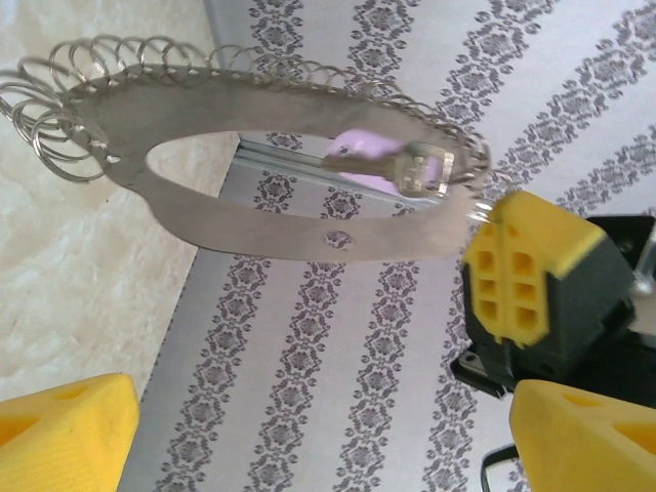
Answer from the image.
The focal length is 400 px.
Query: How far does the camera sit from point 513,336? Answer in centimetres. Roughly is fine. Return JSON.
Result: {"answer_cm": 18}
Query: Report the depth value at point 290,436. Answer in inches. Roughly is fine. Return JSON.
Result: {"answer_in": 26}
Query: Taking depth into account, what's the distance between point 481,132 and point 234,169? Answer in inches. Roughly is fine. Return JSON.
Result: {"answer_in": 18}
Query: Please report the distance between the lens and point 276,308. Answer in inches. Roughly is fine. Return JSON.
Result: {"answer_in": 28}
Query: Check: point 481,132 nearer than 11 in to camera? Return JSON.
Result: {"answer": false}
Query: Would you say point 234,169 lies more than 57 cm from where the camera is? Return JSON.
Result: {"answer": true}
